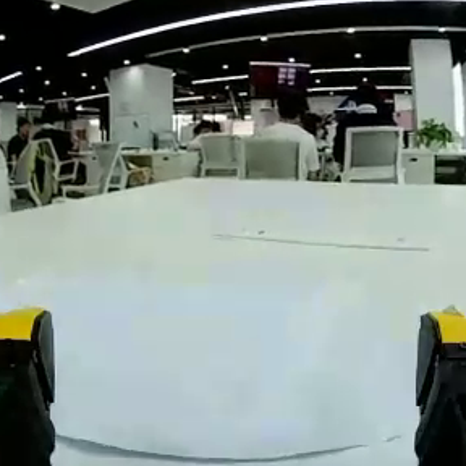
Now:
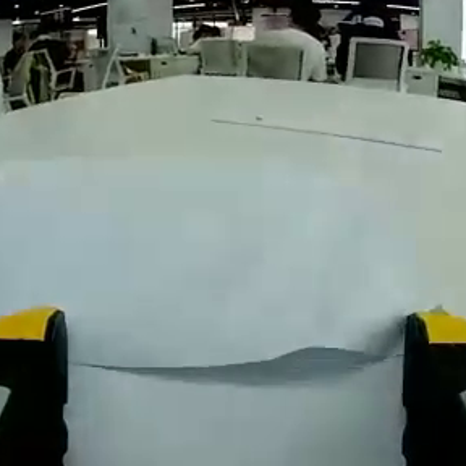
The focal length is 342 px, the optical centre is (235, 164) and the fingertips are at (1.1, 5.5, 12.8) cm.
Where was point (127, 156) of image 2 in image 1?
[136, 273]
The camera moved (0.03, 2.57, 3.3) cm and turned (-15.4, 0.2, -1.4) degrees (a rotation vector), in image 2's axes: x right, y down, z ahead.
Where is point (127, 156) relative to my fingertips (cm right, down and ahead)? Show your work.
Same point in image 1: (136, 273)
Lens distortion: too large to triangulate
Estimated depth ≈ 31.2 cm
Right of the camera ≈ -10.2 cm
Down from the camera ≈ -0.8 cm
Offset = (right, down, depth) − fingertips = (-10.2, -0.8, 31.2) − (1.1, 5.5, 12.8) = (-11.3, -6.3, 18.4) cm
Would the fingertips close on that exact spot? no
